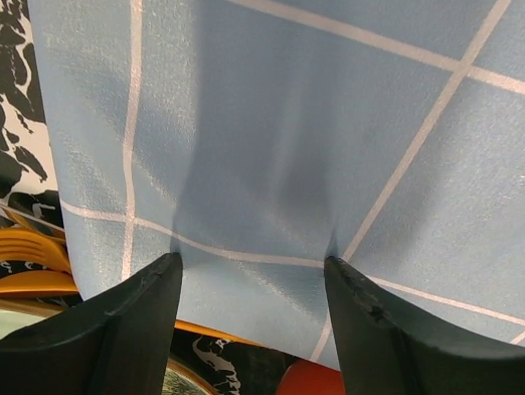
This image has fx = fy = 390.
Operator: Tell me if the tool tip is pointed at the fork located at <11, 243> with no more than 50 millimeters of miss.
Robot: No.
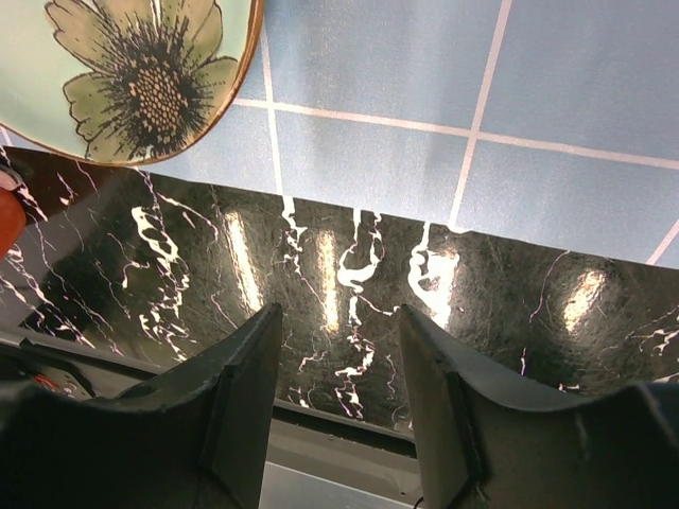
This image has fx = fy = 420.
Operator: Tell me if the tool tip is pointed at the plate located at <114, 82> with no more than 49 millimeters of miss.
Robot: No.
